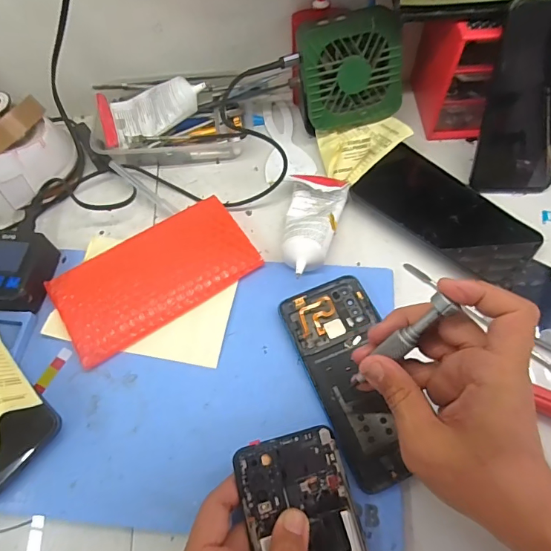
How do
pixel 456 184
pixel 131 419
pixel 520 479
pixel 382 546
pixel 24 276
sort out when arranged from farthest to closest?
1. pixel 456 184
2. pixel 24 276
3. pixel 131 419
4. pixel 382 546
5. pixel 520 479

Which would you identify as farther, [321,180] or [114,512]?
[321,180]

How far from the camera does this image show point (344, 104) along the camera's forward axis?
44.7 centimetres

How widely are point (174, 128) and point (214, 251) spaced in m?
0.164

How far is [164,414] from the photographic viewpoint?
0.342 meters

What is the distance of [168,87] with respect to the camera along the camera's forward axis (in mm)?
457

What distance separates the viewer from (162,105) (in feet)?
1.513

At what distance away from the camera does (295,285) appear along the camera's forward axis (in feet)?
1.278

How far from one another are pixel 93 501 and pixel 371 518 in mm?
200

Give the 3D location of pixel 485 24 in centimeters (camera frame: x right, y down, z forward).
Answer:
(18.3, -21.9, 38.1)

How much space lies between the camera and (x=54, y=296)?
0.379 metres

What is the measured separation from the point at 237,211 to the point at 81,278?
0.160 meters

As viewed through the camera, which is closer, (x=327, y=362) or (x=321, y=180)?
(x=327, y=362)

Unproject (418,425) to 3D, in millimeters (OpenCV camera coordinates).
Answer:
(83, 86, 253)

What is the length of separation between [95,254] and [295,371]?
0.215 m

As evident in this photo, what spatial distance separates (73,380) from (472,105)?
1.493ft

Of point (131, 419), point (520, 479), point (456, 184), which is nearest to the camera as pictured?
point (520, 479)

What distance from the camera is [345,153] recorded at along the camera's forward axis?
0.438 meters

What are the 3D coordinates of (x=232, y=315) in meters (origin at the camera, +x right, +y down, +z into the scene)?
(-0.037, 0.035, 0.378)

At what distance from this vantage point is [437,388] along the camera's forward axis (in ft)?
0.952

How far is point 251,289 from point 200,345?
6.4 cm

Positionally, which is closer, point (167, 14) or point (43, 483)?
point (43, 483)

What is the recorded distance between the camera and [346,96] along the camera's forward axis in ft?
1.450
